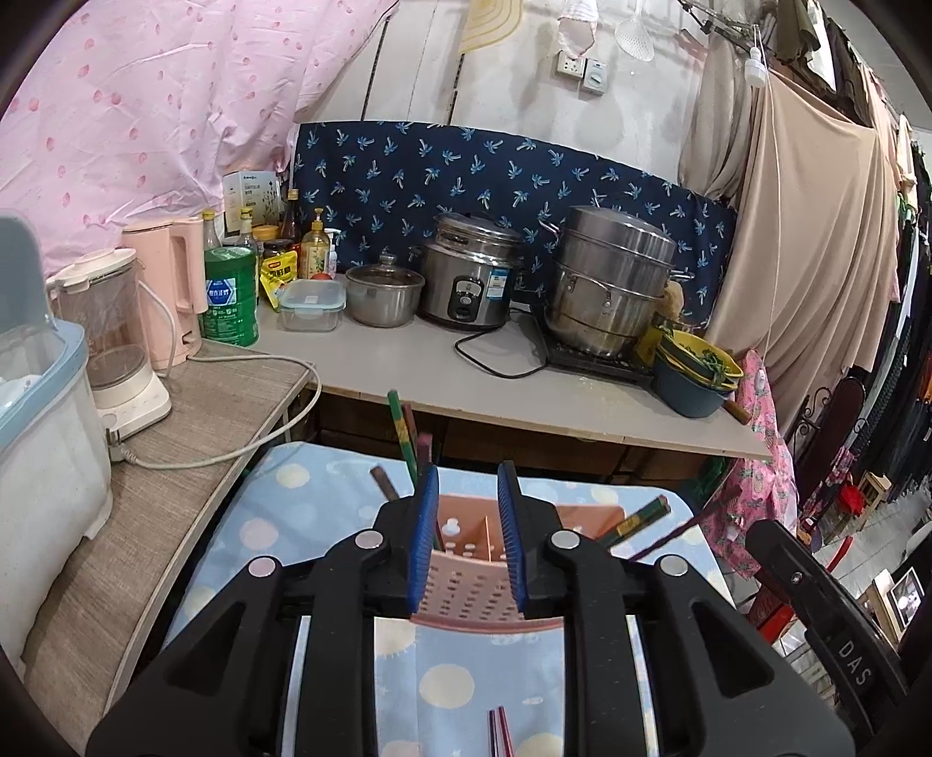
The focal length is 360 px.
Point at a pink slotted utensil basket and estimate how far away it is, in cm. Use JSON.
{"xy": [473, 574], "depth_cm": 23.9}
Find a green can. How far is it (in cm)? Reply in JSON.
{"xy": [230, 294], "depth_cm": 53.0}
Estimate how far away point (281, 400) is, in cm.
46.1
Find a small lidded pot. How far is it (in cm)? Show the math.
Position in the image: (385, 294)
Edges: (346, 289), (421, 289)
Apparent size = 421 − 346 = 75 px
True size ≈ 17.2 cm
Depth = focal length × true size / apparent size = 360 × 17.2 / 75 = 82.6 cm
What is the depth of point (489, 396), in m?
0.64
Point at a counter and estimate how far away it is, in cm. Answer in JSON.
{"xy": [408, 373], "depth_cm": 64.9}
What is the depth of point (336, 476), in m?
0.45
